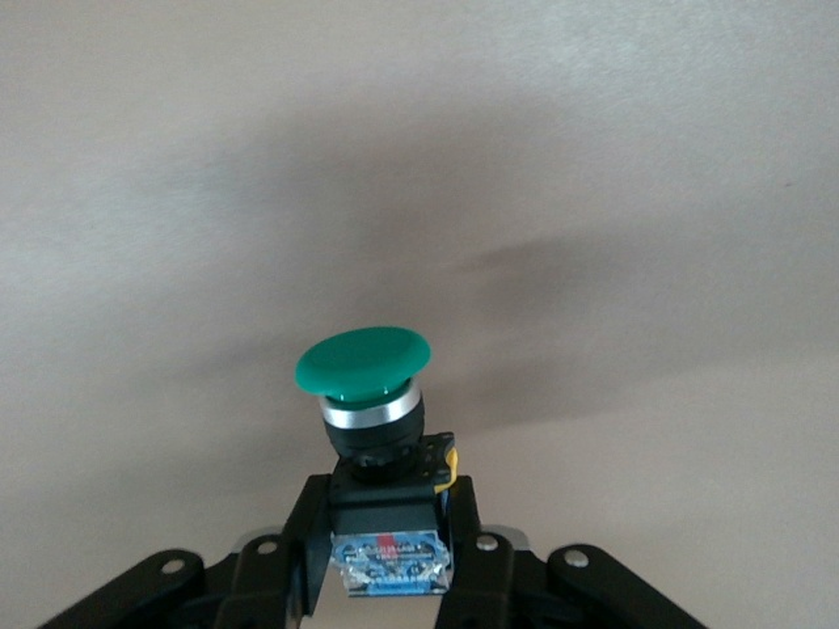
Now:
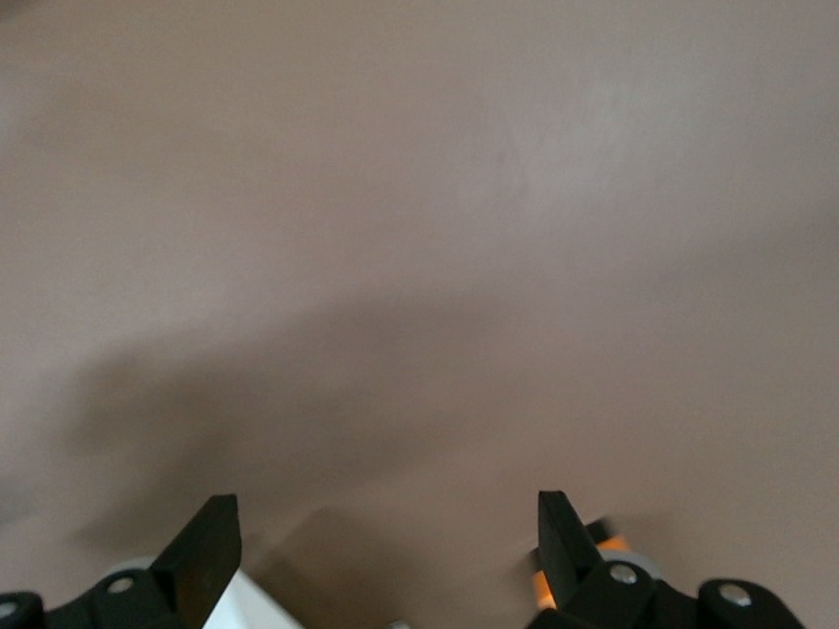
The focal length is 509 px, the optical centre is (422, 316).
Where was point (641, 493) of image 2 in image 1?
out of view
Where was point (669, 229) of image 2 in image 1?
[667, 365]
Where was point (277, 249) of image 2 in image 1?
out of view
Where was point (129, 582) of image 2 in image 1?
on the gripper
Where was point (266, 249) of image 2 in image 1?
out of view
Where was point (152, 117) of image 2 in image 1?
out of view
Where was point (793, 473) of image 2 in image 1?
out of view
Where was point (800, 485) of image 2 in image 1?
out of view
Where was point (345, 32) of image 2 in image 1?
out of view
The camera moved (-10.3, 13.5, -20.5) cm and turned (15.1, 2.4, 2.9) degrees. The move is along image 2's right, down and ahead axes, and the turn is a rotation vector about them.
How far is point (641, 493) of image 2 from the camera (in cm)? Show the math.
In image 1: out of view, so can't triangulate
Depth ≈ 43.2 cm
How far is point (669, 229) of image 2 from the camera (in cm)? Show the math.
In image 1: (667, 365)
Lens distortion: small
With the camera's turn undone = (667, 365) rotated by (-15.1, -2.4, -2.9) degrees = (660, 492)
Shift in y = 492 - 229 = 263 px
Pixels from centre = 492 - 316 = 176 px
Depth = (focal length × move down - pixels from centre × move ahead) / shift = (509 × 13.5 - 176 × (-20.5)) / 263 = (6871.5 - (-3608)) / 263 = 10479.5 / 263 = 39.8 cm
